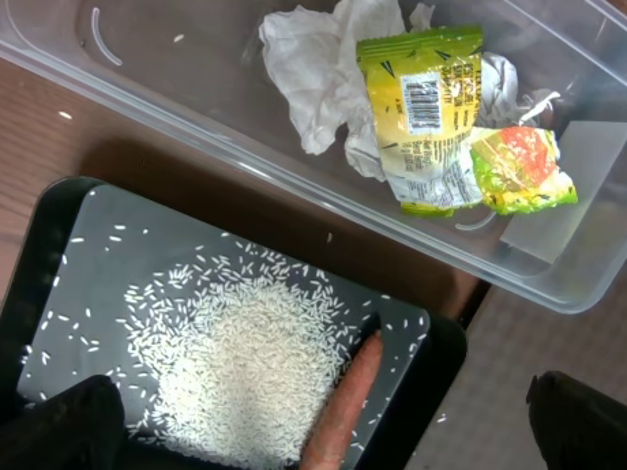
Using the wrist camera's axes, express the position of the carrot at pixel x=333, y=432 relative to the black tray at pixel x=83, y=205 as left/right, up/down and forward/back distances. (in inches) 6.0 right / 6.2 down / 1.8 forward
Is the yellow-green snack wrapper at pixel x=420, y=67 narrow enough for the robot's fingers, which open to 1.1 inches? No
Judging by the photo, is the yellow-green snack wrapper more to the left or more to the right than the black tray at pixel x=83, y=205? right
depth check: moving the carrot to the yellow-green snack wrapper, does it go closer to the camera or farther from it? closer
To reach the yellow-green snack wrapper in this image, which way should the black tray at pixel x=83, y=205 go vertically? up
